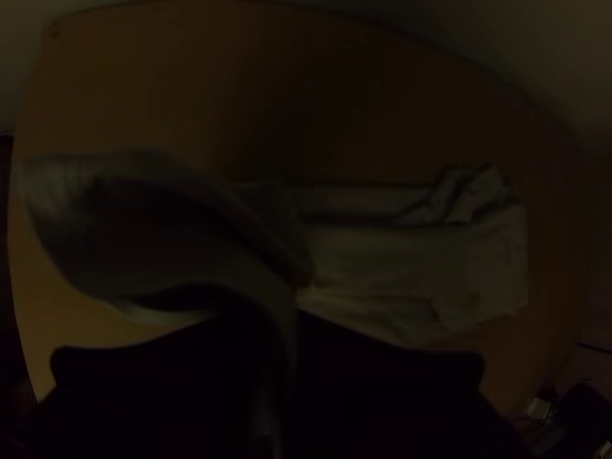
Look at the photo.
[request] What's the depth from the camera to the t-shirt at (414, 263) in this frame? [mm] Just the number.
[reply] 259
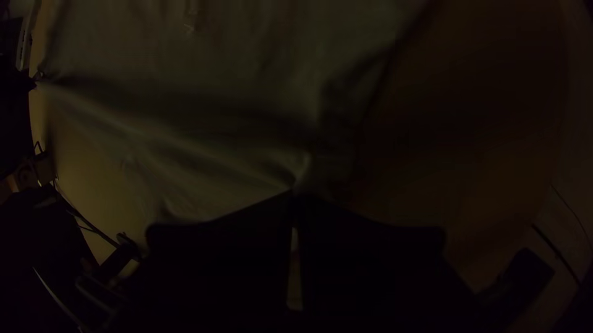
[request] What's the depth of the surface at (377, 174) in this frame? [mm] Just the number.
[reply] 145
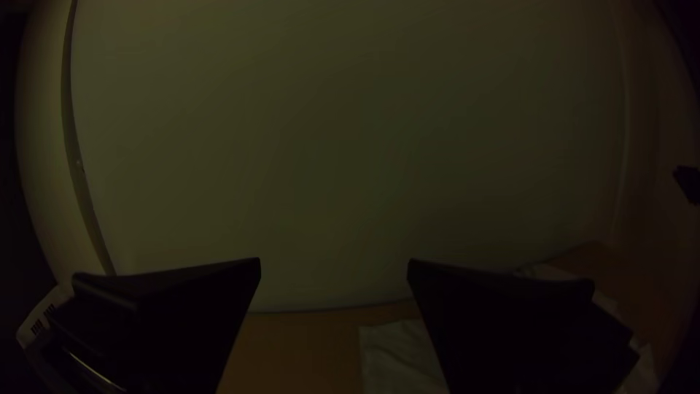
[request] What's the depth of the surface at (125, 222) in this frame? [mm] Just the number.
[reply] 434
